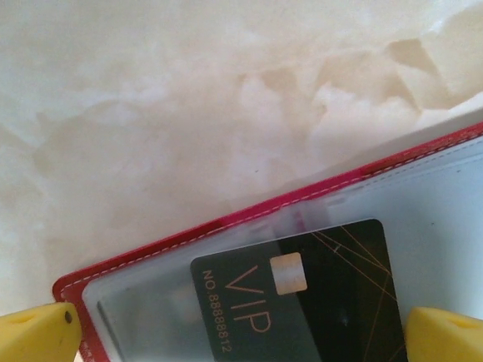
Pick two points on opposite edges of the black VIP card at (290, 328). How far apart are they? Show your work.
Actual size ≈ 5.3 cm
Opposite edges: (211, 344), (397, 308)
Size in pixels = sqrt((397 - 211)^2 + (344 - 308)^2) = 189 px
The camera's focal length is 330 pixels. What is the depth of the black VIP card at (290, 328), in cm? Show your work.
Distance = focal length * actual size / size in pixels = 330 * 5.3 / 189 = 9.3 cm
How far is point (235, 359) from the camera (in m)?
0.094
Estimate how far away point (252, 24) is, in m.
0.092
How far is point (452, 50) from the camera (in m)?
0.090
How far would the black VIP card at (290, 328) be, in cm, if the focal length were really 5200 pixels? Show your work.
Distance = focal length * actual size / size in pixels = 5200 * 5.3 / 189 = 145.8 cm
